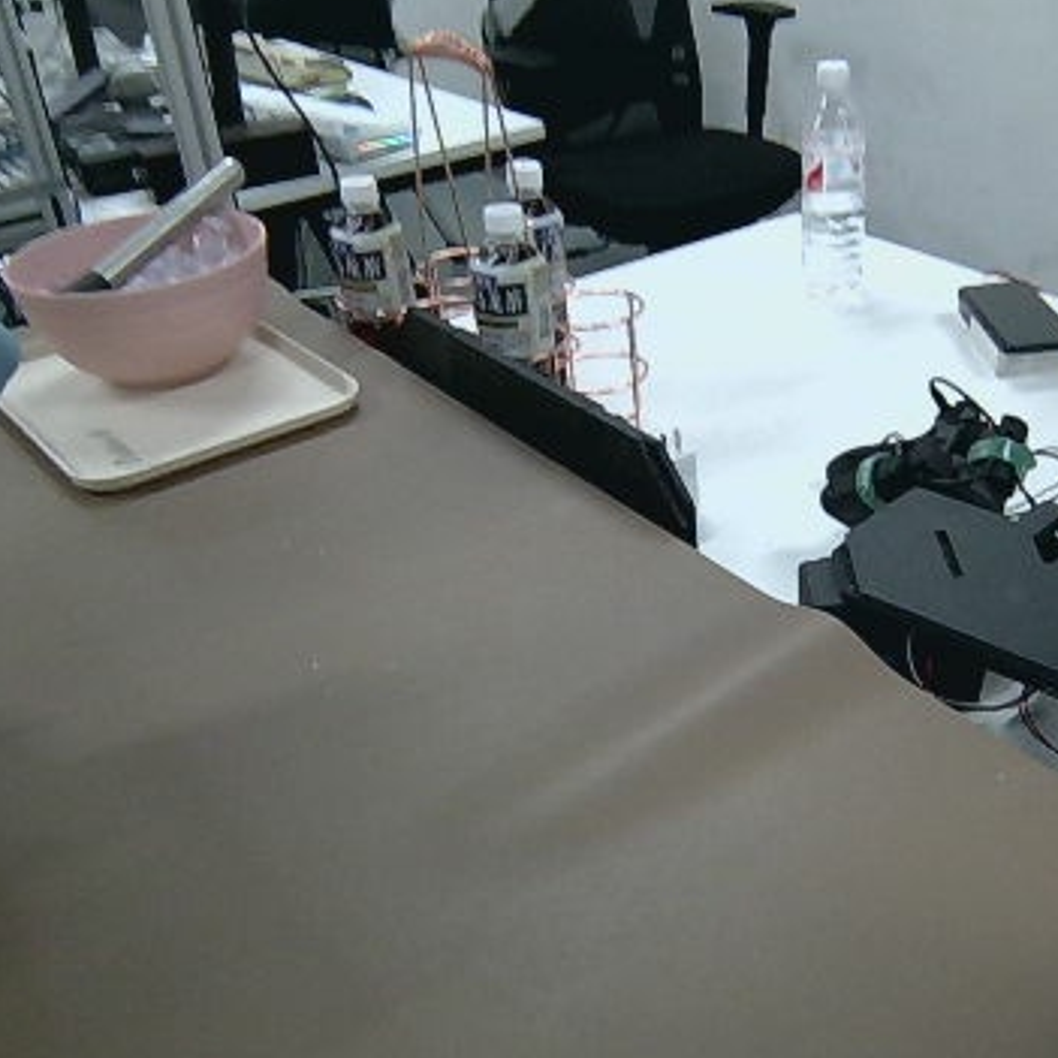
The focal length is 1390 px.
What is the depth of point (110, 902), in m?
0.628
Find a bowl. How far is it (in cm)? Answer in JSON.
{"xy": [146, 336], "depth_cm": 104.0}
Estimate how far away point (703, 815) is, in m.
0.655
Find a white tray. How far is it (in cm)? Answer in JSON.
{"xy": [113, 438], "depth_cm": 103.1}
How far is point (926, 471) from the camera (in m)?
0.909
